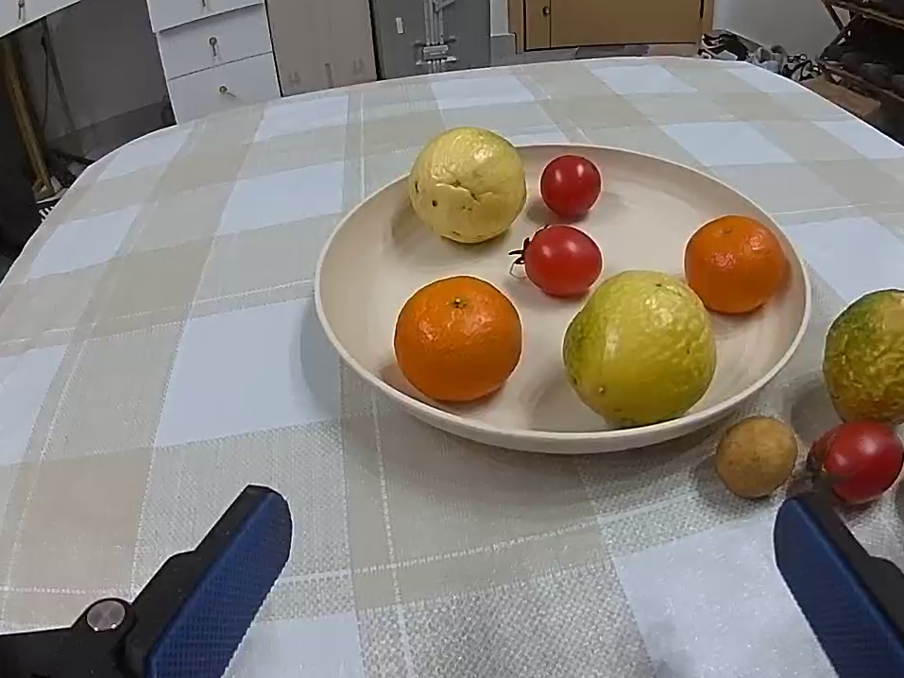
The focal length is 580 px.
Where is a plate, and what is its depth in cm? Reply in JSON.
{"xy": [381, 252], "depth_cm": 29.5}
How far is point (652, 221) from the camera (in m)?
0.32
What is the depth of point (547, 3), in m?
2.30
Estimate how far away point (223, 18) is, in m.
1.54
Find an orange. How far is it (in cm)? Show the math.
Location: (459, 330)
Edge pixels: (394, 339), (521, 339)
Size in pixels = 521 - 394 = 127 px
Real size ~ 4.7 cm
Distance from the camera = focal length * real size / size in pixels = 580 * 4.7 / 127 = 21.5 cm
